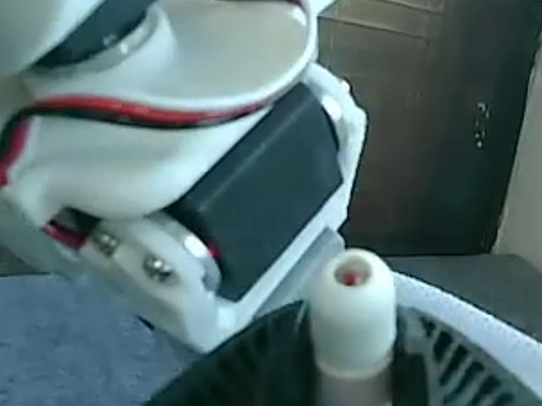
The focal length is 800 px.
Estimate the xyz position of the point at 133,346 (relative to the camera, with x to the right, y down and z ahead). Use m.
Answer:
(-0.081, 0.086, 0.511)

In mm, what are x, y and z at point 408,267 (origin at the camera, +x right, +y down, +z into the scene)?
(118, 56, 687)

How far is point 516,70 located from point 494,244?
0.566 feet

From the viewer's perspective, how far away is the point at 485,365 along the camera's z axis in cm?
11.2

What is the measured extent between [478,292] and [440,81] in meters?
0.190

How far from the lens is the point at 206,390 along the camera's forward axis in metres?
0.109

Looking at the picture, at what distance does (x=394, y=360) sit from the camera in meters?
0.123

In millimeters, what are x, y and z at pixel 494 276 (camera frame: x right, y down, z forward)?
(196, 66, 695)

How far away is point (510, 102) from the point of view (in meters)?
0.727

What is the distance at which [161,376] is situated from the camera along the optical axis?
0.483 m

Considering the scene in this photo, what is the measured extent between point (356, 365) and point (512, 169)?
66.4 cm

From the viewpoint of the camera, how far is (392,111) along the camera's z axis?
70.1cm

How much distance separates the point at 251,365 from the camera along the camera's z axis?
115 mm

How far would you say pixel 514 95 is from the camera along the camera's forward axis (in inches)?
28.58

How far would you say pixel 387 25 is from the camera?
67.2cm
